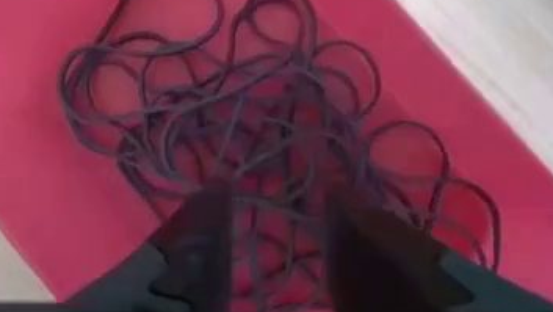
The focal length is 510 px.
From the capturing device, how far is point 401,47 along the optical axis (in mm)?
193

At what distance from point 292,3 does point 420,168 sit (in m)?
0.080

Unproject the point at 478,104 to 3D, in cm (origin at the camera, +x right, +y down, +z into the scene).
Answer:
(7.5, -2.0, 19.5)

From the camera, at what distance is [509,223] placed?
20.0cm

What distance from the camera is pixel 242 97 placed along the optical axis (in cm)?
19.7

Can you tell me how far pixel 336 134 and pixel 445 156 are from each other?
4.1 cm

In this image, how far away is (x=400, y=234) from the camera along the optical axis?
82 mm

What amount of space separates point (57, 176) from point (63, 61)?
0.048 m

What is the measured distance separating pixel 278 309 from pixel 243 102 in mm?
83

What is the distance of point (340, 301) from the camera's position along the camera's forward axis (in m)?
0.095

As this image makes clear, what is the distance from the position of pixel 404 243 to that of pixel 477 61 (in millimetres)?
137

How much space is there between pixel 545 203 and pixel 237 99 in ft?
0.398

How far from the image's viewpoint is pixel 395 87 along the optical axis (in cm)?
19.3

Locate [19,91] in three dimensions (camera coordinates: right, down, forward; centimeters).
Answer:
(-10.9, -2.7, 20.6)

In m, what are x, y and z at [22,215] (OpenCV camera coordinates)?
(-0.109, 0.026, 0.213)

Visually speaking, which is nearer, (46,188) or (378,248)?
(378,248)

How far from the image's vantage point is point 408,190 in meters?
0.201

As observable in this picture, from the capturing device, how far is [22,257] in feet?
0.707

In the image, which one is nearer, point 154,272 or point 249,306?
point 154,272

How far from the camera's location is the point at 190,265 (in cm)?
6.8

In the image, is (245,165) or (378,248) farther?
(245,165)
